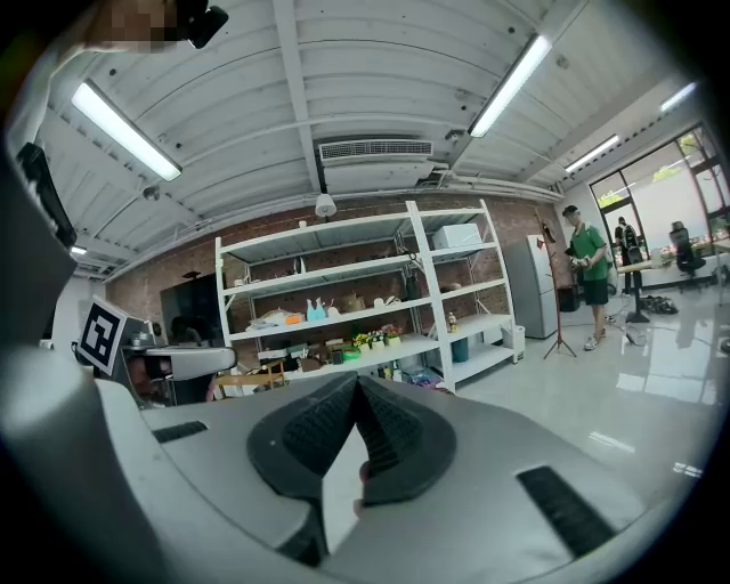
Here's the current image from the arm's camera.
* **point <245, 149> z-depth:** 131 centimetres
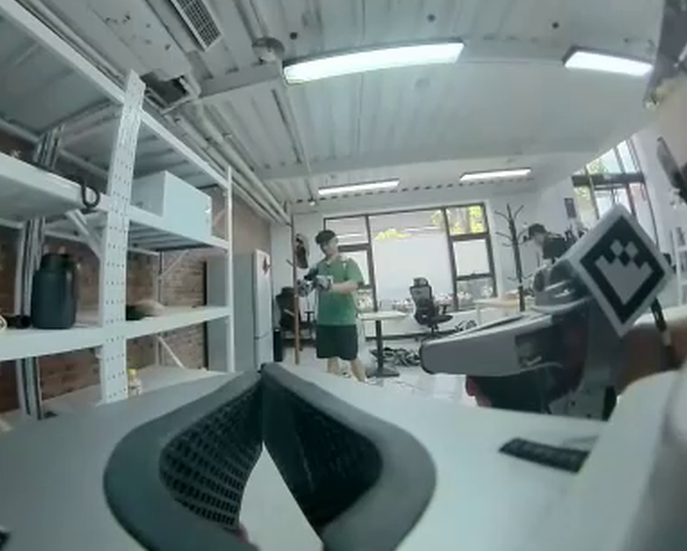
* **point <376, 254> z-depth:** 567 centimetres
